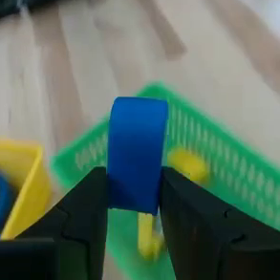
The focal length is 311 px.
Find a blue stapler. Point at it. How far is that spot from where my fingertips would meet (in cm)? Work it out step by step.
Where the fingertips would meet: pixel (136, 180), depth ≈ 11.0 cm
Blue stapler: pixel (137, 154), depth ≈ 9.8 cm
Forward = object depth - fingertip depth = 9.8 - 11.0 = -1.2 cm
Right of the fingertips ≈ -0.1 cm
Down from the fingertips ≈ -1.0 cm
Distance = √(forward² + right² + down²) = √((-1.2)² + (-0.1)² + (-1.0)²) = 1.6 cm
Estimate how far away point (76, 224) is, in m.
0.065
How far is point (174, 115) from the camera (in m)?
0.255
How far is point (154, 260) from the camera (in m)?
0.227
